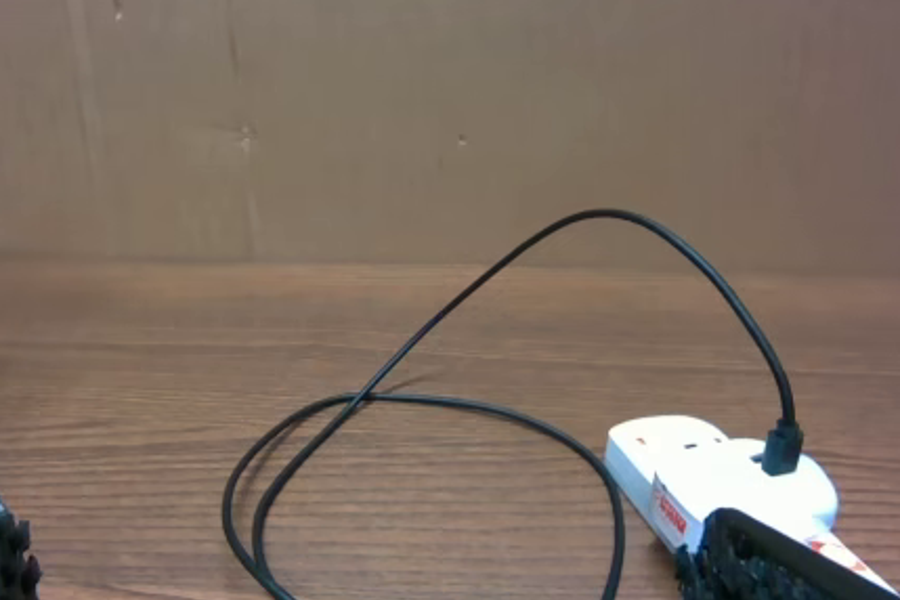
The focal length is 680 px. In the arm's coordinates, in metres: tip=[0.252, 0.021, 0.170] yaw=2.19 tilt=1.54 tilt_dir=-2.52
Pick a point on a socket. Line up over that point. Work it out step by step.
Socket: at (712, 473)
Where the gripper would land: below the image
Gap right in the image ≈ 0.145 m
Gap up in the image ≈ 0.158 m
Image right, in the arm's axes = (cos(yaw), sin(yaw)) = (cos(2.19), sin(2.19)) = (-0.580, 0.814)
Image up, in the arm's axes = (-sin(yaw), cos(yaw)) = (-0.814, -0.580)
Move = gap right * image right + gap up * image up = 0.145 * (-0.580, 0.814) + 0.158 * (-0.814, -0.580) = (-0.213, 0.026) m
Target = tip + move = (0.252, 0.021) + (-0.213, 0.026) = (0.039, 0.047) m
Distance to move = sqrt((-0.213)^2 + 0.026^2) = 0.215 m
Already lined up (within 0.02 m)? 0.215 >= 0.02, so no
